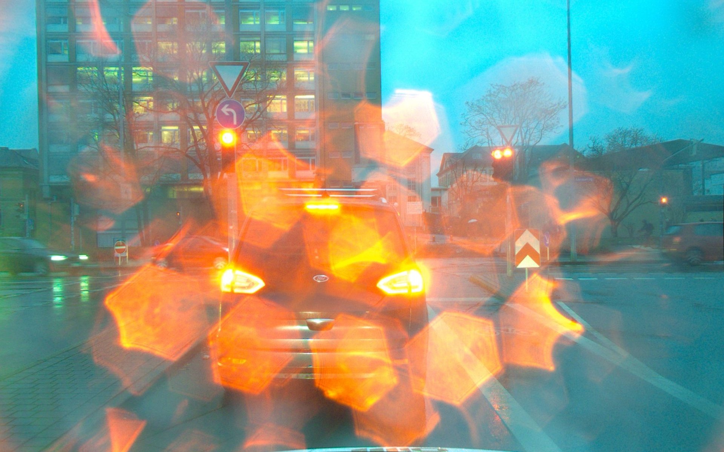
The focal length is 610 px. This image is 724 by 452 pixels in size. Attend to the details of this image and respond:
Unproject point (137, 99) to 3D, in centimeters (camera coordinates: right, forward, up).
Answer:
(-454, 1199, 231)

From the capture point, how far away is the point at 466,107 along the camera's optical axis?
15.6 meters

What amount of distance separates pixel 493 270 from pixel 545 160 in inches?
94.0

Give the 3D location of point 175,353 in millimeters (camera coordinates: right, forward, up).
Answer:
(-2110, 6682, -1376)

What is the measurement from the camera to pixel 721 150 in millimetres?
71855

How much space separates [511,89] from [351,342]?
29.4ft

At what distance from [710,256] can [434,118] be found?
463 inches

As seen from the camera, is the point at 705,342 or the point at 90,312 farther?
the point at 90,312

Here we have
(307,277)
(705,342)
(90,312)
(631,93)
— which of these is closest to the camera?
(307,277)

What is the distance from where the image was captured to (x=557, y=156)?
15269 mm

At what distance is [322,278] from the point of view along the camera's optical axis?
4685mm

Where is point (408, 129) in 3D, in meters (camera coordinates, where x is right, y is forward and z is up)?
(1.05, 15.90, 2.33)

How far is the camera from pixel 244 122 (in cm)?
1253

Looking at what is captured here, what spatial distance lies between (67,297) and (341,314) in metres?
26.4

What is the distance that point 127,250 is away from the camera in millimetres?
28398

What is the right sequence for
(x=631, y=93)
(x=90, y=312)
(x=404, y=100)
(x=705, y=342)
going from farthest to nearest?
(x=90, y=312), (x=404, y=100), (x=631, y=93), (x=705, y=342)

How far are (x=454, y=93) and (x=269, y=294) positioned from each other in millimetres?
11908

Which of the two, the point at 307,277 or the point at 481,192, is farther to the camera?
the point at 481,192

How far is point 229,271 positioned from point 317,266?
0.72 m

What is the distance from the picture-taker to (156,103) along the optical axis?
39.7ft

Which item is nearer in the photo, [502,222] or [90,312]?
[502,222]

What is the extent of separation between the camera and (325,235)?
187 inches

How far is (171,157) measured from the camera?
12.3 meters
